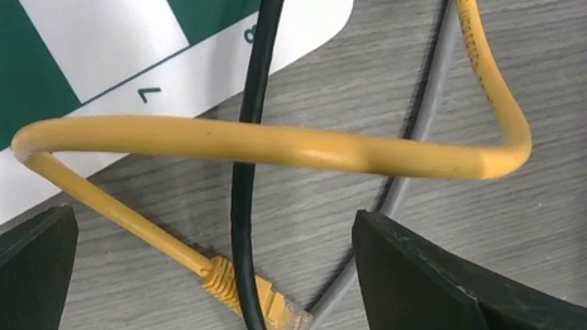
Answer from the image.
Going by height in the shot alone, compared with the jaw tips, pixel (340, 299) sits lower.
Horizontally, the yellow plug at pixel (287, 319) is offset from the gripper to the right.
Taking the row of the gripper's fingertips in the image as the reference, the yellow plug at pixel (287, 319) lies below it.
